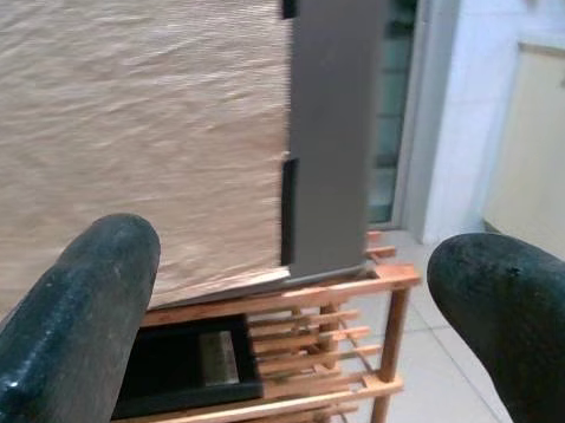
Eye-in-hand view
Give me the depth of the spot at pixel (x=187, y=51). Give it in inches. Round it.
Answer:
~15 inches
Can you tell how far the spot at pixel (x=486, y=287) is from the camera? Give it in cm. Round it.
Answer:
~8 centimetres
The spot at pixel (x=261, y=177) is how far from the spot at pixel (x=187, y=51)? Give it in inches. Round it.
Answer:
~5 inches
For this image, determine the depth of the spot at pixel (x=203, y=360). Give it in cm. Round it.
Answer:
~64 centimetres
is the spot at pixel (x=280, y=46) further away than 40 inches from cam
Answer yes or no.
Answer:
no
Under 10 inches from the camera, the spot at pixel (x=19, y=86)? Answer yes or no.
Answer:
no
